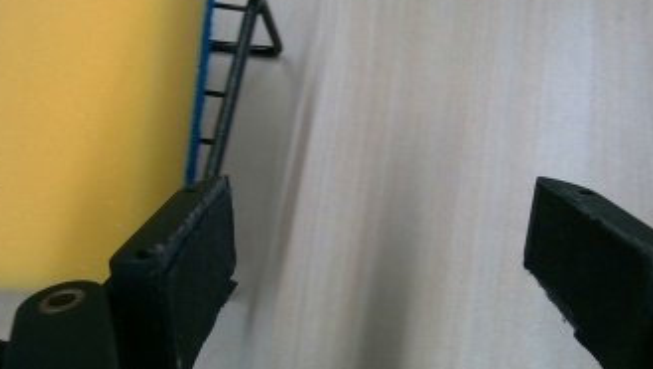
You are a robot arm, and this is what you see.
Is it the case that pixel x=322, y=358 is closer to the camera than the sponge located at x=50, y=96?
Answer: no
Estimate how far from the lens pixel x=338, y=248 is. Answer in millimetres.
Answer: 171 mm
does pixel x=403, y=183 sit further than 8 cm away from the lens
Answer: yes
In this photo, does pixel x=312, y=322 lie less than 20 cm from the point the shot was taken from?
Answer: yes
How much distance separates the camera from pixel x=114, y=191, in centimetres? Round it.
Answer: 12 cm
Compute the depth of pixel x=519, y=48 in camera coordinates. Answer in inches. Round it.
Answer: 7 in
